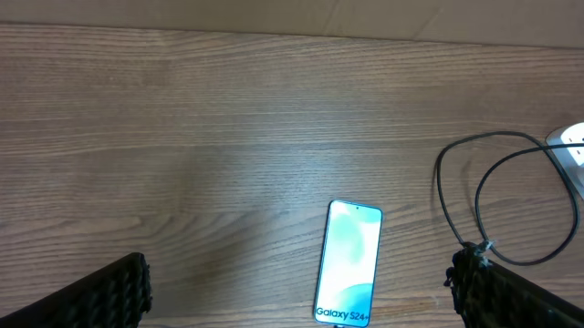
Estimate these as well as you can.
[request] to reach the phone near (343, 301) the gripper should move how much each direction in its frame
[reply] right 6.6 cm, down 25.7 cm, forward 19.6 cm
